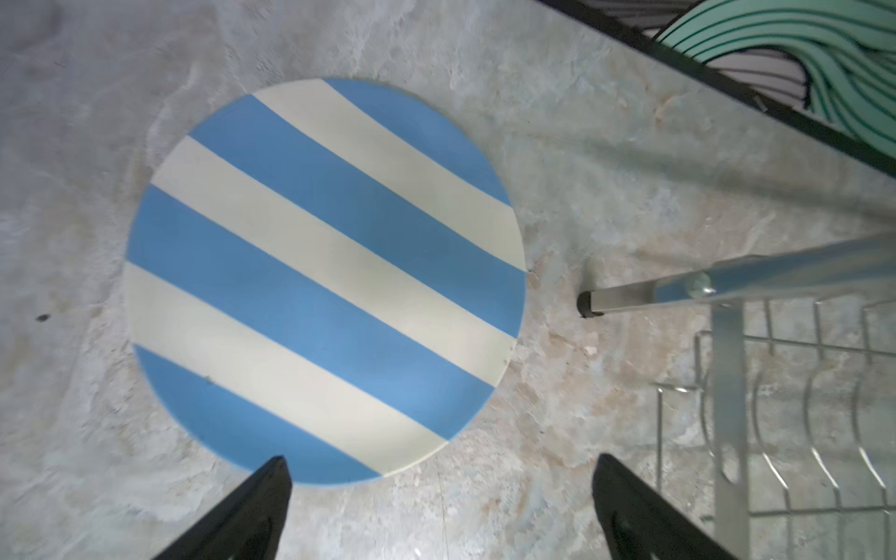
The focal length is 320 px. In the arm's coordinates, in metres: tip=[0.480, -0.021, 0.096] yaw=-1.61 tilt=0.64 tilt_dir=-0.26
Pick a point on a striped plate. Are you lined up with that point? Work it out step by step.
Striped plate: pixel (325, 276)
Spot straight below the gripper: (415, 411)
Gap right in the picture ≈ -0.050 m
Gap up in the picture ≈ 0.067 m
Picture right, in the arm's axes = (cos(yaw), sin(yaw)) = (cos(-1.61), sin(-1.61)) = (-0.039, -0.999)
Picture up, in the arm's axes = (-sin(yaw), cos(yaw)) = (0.999, -0.039)
Move = gap right × picture right + gap up × picture up = -0.050 × (-0.039, -0.999) + 0.067 × (0.999, -0.039) = (0.069, 0.047) m
New position = tip + move = (0.480, -0.021) + (0.069, 0.047) = (0.549, 0.026) m
Length of the move = √(0.069² + 0.047²) = 0.083 m
Lined up (within 0.02 m)? 0.083 ≥ 0.02, so no
